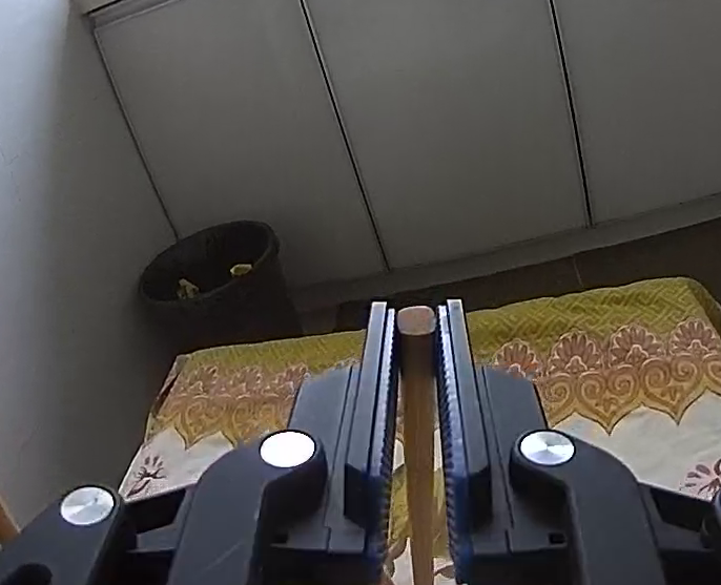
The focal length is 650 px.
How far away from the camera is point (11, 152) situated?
0.825 metres

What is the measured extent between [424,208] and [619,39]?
1.528 feet

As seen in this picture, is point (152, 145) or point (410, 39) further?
point (152, 145)

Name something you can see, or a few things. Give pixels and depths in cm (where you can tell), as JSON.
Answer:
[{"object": "dark waste bin", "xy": [214, 276]}, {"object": "floral cloth", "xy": [640, 366], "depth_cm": 56.9}]

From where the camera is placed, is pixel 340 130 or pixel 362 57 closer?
pixel 362 57

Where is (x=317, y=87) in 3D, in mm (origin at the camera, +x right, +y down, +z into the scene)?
(-76, -346, 1067)

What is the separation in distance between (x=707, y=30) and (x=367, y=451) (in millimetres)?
1134

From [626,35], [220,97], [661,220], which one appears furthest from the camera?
[661,220]

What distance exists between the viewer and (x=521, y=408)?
92mm

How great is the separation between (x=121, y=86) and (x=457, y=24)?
622mm

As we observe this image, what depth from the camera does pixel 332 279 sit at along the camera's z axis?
1295 millimetres

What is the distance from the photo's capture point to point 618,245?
1.221 metres

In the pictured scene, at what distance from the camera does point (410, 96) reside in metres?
1.061

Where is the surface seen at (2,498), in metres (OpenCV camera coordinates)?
(-0.446, 0.277, 0.699)

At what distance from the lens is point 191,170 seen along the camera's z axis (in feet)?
3.889

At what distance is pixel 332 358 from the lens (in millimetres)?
719

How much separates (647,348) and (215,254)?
2.705ft

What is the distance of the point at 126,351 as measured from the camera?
1.042 m
